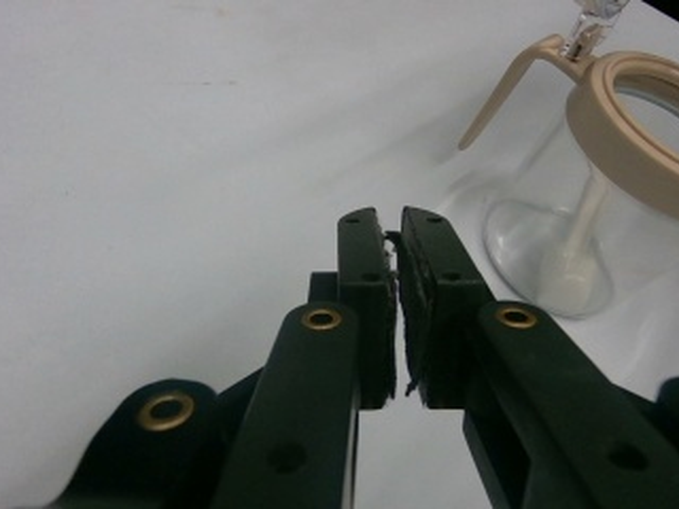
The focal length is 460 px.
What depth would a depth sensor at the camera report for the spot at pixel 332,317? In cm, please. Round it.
~8 centimeters

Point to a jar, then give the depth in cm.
588,223, 19 centimeters

